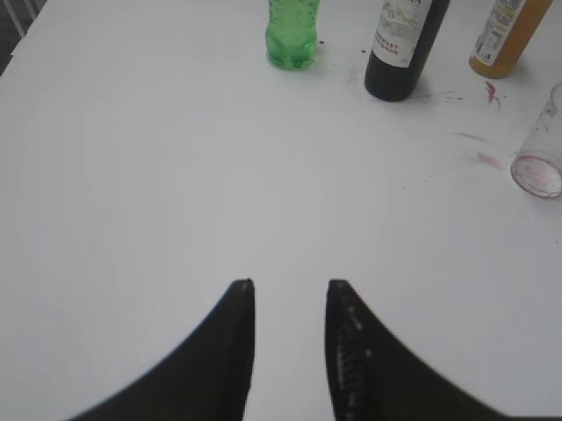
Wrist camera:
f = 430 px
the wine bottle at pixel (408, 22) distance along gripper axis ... 336 millimeters
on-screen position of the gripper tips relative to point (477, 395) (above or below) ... above
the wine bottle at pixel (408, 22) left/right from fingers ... right 112 millimeters
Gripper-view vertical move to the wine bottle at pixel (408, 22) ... up
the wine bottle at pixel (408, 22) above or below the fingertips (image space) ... above
